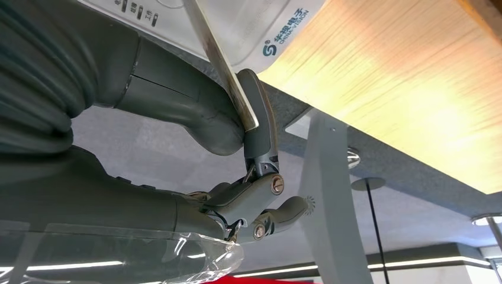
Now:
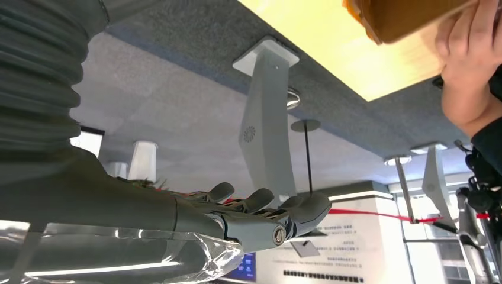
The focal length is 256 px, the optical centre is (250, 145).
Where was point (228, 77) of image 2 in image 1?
[280, 140]
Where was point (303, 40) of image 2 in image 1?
[402, 141]
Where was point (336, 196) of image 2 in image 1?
[412, 260]
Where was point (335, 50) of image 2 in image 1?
[448, 148]
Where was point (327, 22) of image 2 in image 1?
[440, 121]
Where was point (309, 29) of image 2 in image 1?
[413, 130]
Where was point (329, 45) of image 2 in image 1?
[439, 144]
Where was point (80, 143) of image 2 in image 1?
hidden
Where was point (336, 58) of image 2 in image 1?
[447, 155]
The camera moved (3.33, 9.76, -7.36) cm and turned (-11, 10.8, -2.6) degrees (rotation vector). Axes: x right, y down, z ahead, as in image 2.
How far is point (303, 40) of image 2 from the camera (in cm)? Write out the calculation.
In image 1: (402, 141)
Lens distortion: small
With the camera's turn undone = (402, 141) rotated by (11, -10.8, 2.6) degrees = (346, 99)
Parallax in y = 99 - 40 = 59 px
Pixels from centre = 99 - 145 = -46 px
Depth = (focal length * move down - pixels from centre * move ahead) / parallax = (256 * 9.76 - (-46) * (-7.36)) / 59 = (2498.56 - 338.56) / 59 = 2160 / 59 = 36.6 cm
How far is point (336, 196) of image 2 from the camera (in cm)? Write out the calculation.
In image 1: (412, 260)
Lens distortion: small
With the camera's turn undone = (412, 260) rotated by (11, -10.8, 2.6) degrees = (340, 203)
Parallax in y = 203 - 196 = 7 px, too small to triangulate
Estimated depth ≈ 350.2 cm
